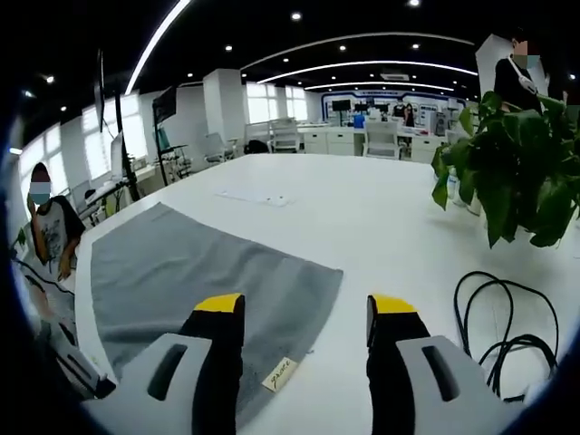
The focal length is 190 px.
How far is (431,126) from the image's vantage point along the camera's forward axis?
7.867 ft

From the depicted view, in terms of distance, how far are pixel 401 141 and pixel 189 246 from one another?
2.612 m

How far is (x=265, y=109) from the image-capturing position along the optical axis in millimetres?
5667

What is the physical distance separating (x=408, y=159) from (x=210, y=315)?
8.882 ft

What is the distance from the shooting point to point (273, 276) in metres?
0.264

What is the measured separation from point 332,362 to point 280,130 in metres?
3.165

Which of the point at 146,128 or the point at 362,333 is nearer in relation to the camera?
the point at 362,333

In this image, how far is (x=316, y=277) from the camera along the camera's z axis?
25.6 cm

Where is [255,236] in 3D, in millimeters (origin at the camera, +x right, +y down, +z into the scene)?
(-87, 46, 365)

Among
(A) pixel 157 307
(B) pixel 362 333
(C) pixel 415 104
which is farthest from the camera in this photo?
(C) pixel 415 104

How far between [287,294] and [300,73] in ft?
22.181

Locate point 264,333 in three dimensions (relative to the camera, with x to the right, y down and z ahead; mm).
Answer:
(-40, 136, 181)

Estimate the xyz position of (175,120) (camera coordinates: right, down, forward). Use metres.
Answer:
(-3.130, -2.320, 3.659)

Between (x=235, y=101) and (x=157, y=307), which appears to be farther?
(x=235, y=101)

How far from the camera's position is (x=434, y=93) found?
14.474 feet

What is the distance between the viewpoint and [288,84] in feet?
19.500

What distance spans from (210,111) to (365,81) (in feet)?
16.589

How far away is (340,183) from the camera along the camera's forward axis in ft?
1.926

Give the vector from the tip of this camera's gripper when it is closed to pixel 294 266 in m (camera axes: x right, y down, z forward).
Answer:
(-0.019, 0.026, 0.152)

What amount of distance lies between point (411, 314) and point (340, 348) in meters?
0.123

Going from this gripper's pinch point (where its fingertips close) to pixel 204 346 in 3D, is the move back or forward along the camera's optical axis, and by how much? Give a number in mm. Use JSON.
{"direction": "back", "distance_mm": 75}

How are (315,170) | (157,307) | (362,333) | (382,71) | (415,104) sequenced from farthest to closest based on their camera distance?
(415,104) → (382,71) → (315,170) → (157,307) → (362,333)

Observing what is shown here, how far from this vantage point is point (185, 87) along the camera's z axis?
140.72 inches

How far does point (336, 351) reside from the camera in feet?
0.510

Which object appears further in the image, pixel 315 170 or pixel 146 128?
pixel 146 128

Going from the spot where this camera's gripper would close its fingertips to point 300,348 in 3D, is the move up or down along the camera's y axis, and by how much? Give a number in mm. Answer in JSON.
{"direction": "down", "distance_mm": 86}

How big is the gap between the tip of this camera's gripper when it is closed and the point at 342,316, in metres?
0.100
